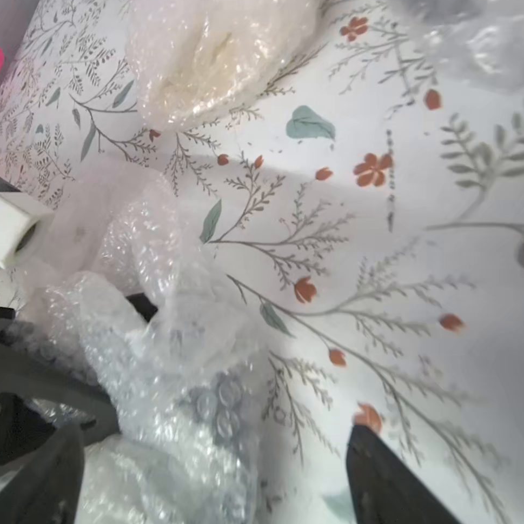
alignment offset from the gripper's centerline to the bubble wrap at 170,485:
Left by 2 cm / down by 7 cm
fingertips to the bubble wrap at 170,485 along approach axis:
3 cm
